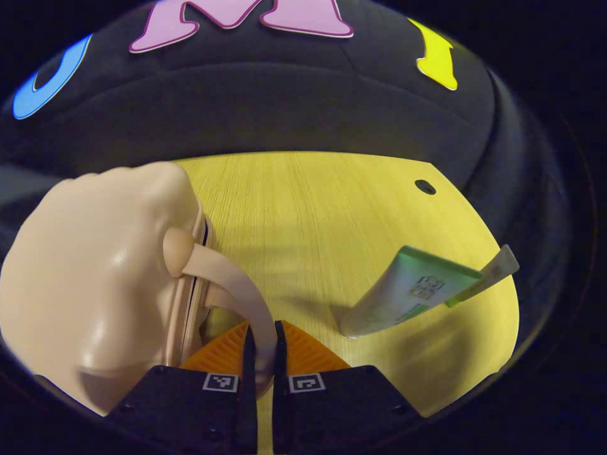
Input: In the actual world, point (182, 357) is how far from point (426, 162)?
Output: 0.705m
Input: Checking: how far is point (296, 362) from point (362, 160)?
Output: 0.463m
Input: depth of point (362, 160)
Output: 0.441m
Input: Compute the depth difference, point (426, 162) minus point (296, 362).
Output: 0.428m
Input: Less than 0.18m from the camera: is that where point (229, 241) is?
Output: No
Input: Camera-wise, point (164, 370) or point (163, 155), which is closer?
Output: Point (164, 370)
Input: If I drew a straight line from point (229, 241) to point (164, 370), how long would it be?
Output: 0.207m
